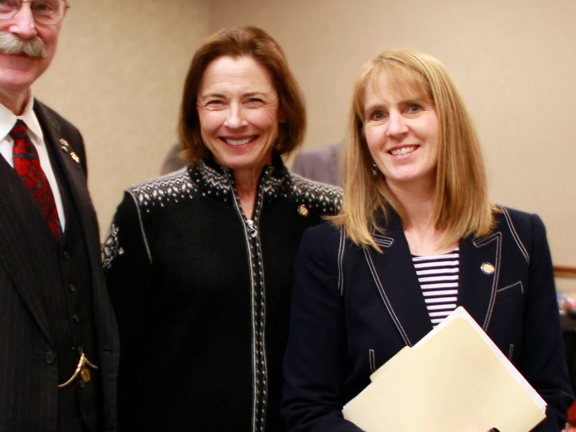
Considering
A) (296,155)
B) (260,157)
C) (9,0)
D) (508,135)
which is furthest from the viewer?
(508,135)

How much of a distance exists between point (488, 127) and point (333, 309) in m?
4.60

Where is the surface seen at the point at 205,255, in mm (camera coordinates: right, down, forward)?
(-167, 80, 1875)

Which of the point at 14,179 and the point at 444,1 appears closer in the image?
the point at 14,179

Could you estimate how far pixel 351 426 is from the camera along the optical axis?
1.70 metres

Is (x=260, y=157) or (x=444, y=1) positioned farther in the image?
(x=444, y=1)

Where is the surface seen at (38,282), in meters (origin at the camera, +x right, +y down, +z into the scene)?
(-0.43, 0.12, 1.60)

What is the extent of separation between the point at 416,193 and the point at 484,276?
206mm

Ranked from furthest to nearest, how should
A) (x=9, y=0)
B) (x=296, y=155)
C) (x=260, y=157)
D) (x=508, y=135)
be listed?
(x=508, y=135) > (x=296, y=155) > (x=260, y=157) > (x=9, y=0)

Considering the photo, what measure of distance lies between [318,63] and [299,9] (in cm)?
45

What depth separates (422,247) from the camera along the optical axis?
1817 millimetres

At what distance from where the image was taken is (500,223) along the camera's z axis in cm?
182

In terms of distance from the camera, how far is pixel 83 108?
6.52 m

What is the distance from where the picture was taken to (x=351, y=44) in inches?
265

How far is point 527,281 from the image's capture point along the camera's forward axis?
1790mm

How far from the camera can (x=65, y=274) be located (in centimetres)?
167

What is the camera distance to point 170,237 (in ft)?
6.18

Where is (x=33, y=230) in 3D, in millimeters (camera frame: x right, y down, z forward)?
(-447, 26, 1608)

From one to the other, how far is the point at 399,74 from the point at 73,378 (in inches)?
32.4

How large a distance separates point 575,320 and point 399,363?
12.2 ft

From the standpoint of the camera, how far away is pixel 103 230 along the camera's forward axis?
676cm

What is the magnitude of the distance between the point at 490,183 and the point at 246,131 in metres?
4.54

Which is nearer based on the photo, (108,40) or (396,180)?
(396,180)
